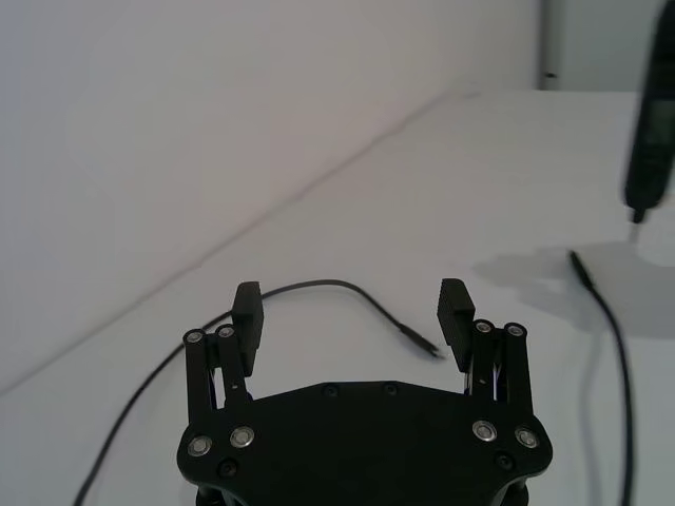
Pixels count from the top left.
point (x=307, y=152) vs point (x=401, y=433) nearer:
point (x=401, y=433)
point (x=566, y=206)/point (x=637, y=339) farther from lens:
point (x=566, y=206)
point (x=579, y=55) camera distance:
87.7 centimeters
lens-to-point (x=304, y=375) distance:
31.4 centimeters
